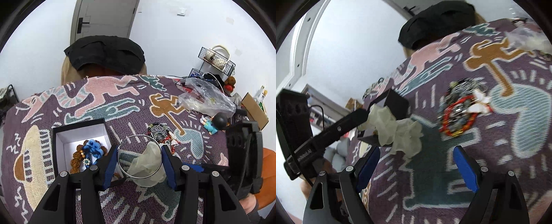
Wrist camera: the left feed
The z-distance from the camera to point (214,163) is 9.4 inches.
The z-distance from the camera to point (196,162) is 9.2 inches.
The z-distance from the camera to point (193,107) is 13.6 inches.
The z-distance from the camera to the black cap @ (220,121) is 10.9 inches.
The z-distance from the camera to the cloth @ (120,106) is 12.2 inches.
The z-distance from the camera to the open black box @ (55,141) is 5.6 inches.
